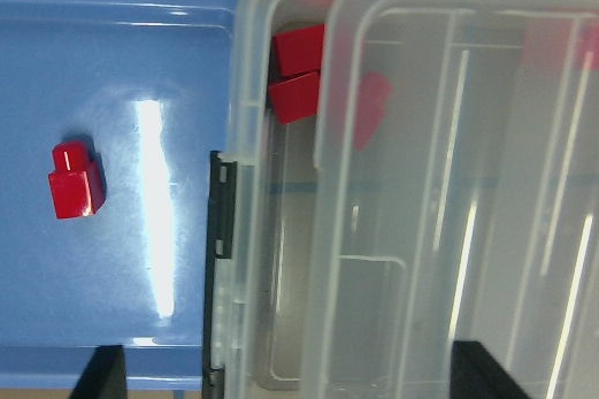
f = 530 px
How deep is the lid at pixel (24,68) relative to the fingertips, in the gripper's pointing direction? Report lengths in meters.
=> 0.266 m along the approach axis.
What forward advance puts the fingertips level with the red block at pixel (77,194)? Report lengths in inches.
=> 9.8 in.
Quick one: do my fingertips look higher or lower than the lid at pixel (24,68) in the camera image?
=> The fingertips are lower in the camera image.
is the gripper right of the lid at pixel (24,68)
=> Yes.
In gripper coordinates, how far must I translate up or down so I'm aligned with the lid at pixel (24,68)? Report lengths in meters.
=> The gripper should go 0.102 m up.
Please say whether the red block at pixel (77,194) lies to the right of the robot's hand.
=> No.
